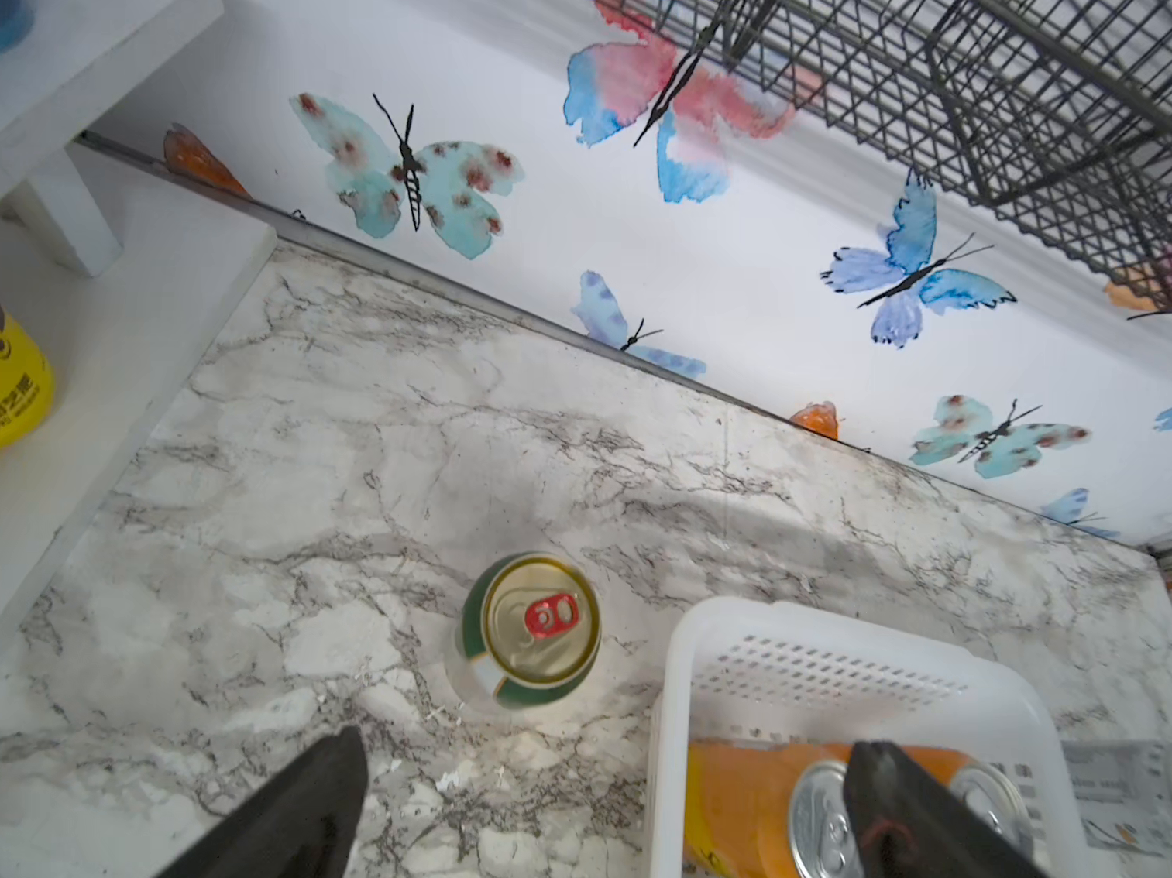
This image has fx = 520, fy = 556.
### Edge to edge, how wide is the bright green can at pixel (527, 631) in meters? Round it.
0.06 m wide.

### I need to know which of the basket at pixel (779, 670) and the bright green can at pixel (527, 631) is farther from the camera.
The basket lies farther out.

